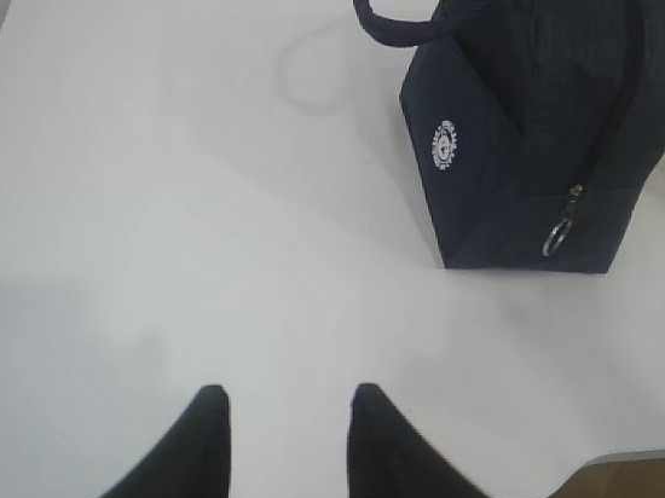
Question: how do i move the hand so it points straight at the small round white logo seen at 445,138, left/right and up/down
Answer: 11.1 cm right, 1.3 cm up.

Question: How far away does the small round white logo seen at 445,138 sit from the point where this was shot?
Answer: 41.5 cm.

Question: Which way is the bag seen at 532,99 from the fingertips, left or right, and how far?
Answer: 12.6 cm right.

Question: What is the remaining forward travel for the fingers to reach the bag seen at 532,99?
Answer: 21.9 cm.

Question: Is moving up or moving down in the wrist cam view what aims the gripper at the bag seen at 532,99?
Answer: Up.

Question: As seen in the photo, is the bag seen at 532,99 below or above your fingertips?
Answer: Above.

